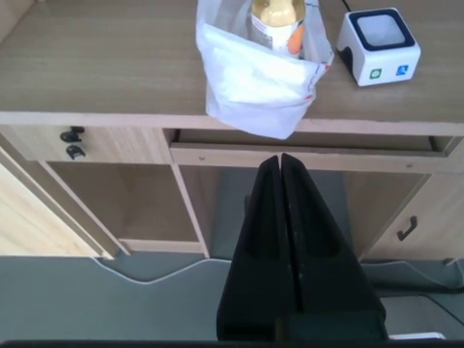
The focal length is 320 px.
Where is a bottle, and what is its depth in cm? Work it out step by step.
Location: (277, 18)
Opposite edges: (252, 25), (303, 29)
Span in pixels = √((303 − 252)² + (29 − 25)²) = 51 px
True span ≈ 6.8 cm
Depth = focal length × true span ÷ span in pixels = 320 × 6.8 ÷ 51 = 42.7 cm
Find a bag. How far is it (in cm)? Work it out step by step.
Location: (260, 95)
Opposite edges: (205, 69), (327, 69)
Span in pixels = 327 − 205 = 122 px
True span ≈ 16.3 cm
Depth = focal length × true span ÷ span in pixels = 320 × 16.3 ÷ 122 = 42.8 cm
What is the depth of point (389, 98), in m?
0.525
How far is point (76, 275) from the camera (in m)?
1.111
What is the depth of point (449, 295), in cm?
104.7
